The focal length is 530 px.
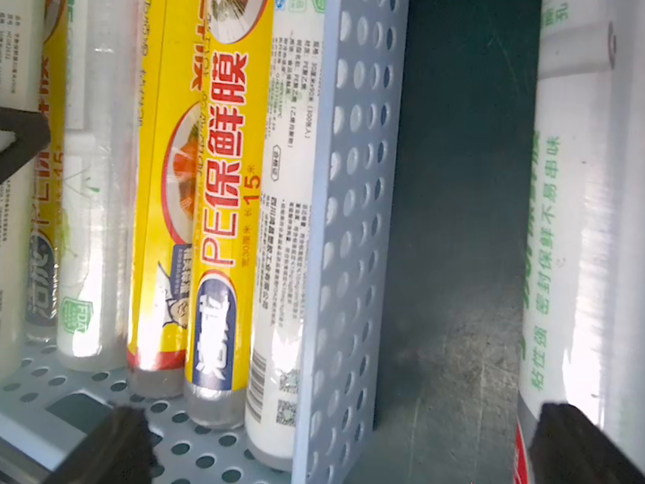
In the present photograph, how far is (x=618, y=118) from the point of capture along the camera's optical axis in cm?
15.8

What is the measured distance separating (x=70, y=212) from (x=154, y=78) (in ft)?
0.270

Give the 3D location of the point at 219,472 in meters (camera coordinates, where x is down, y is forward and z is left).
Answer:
(0.089, 0.249, 0.044)

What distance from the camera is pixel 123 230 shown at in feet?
0.925

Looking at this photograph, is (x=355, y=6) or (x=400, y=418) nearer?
(x=355, y=6)

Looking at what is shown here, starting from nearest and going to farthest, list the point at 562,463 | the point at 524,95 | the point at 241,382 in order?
1. the point at 562,463
2. the point at 524,95
3. the point at 241,382

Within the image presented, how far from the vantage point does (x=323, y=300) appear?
19.0 centimetres

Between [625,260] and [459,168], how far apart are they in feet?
0.259

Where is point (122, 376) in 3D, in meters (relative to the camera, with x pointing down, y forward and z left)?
(0.065, 0.304, 0.108)

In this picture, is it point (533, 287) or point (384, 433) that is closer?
point (533, 287)

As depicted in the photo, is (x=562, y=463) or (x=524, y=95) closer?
(x=562, y=463)

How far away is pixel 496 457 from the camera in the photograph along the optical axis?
0.247m

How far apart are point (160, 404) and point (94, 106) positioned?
14.5cm

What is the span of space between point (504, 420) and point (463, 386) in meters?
0.020

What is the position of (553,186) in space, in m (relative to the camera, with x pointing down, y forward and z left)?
(-0.018, 0.174, -0.076)

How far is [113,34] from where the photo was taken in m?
0.252

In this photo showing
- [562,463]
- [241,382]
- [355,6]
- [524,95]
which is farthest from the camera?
[241,382]

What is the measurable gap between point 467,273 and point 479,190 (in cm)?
3.4

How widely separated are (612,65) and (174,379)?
0.239m

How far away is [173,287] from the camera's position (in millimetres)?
276

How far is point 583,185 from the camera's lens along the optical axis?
0.547 feet

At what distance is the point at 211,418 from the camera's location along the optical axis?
26.8 cm

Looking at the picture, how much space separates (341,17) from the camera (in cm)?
16.0
